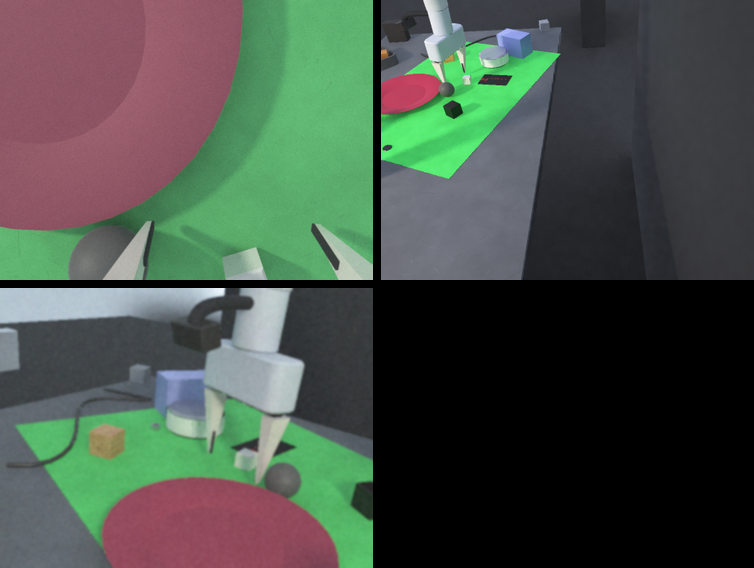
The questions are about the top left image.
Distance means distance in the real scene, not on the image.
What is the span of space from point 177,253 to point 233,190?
50 mm

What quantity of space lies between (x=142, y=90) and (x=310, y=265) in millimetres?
137

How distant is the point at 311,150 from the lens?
0.165 metres

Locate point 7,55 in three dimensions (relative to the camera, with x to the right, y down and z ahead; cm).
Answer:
(-8.6, -4.1, 15.2)

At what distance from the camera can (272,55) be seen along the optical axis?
0.503 ft

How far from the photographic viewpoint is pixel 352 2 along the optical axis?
0.482 ft

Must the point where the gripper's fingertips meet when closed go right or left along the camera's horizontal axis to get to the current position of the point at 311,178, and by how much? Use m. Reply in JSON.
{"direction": "right", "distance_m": 0.043}

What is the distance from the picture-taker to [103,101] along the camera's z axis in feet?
0.512

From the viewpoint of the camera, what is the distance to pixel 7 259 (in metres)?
0.184

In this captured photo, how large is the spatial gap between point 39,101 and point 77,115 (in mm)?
19

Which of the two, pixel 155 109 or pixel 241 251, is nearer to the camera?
pixel 155 109

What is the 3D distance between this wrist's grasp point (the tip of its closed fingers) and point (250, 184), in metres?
0.024

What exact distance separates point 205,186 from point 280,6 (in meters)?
0.097

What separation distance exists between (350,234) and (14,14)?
8.18 inches

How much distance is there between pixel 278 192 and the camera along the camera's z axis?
0.560 ft

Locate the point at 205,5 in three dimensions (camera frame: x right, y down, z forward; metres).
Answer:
(0.008, -0.059, 0.137)

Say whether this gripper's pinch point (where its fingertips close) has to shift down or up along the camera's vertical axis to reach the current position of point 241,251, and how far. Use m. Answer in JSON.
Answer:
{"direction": "down", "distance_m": 0.019}

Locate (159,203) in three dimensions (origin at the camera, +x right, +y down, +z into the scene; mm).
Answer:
(-15, 35, 174)

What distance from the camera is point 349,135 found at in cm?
16.2

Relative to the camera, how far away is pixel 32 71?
0.503 feet

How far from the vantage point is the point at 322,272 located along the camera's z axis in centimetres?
18.2

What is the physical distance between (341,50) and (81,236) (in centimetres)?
16.9

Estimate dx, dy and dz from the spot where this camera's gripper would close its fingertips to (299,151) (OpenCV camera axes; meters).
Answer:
(0.035, -0.039, 0.001)
